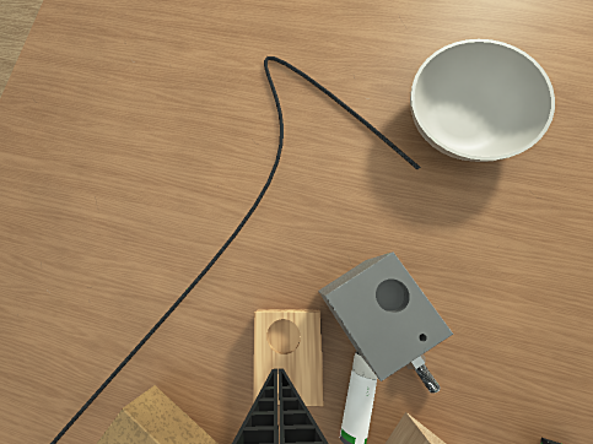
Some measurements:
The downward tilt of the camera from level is 78 deg.
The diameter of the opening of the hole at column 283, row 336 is 3 cm.
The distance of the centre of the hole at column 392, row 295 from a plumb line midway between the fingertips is 9 cm.
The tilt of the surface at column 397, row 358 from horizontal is 0 deg.
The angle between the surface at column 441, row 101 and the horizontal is 1 deg.
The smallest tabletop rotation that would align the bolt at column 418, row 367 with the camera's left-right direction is 57 deg.
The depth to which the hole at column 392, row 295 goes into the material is 1 cm.
